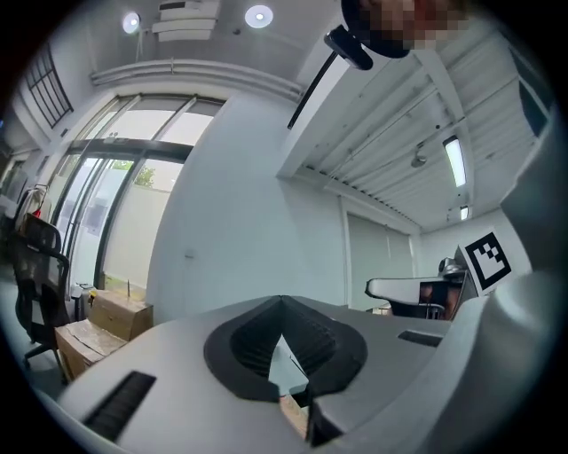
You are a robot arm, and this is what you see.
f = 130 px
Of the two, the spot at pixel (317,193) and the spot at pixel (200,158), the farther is the spot at pixel (317,193).
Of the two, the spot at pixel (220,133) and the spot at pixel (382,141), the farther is the spot at pixel (220,133).
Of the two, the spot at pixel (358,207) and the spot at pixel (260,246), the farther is the spot at pixel (358,207).
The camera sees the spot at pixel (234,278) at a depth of 1.2m.
